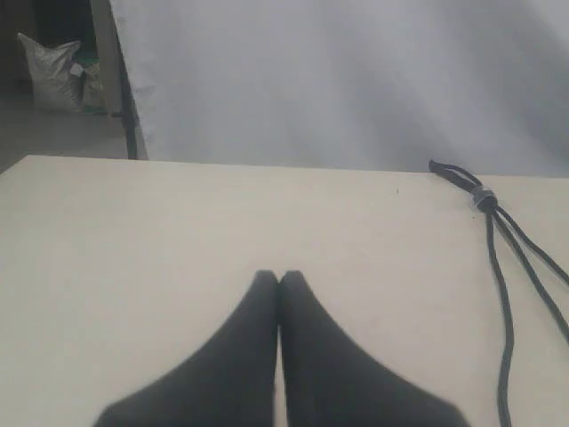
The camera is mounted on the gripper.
Prompt: Say the depth of point (388, 96). Round it.
Response: 37 inches

Prompt: Compute the norm of the vector from point (388, 96) to point (487, 227). Round it.
Response: 18 inches

Prompt: How much farther from the viewer is point (414, 48) than point (487, 227)? Round it.
Response: 13 inches

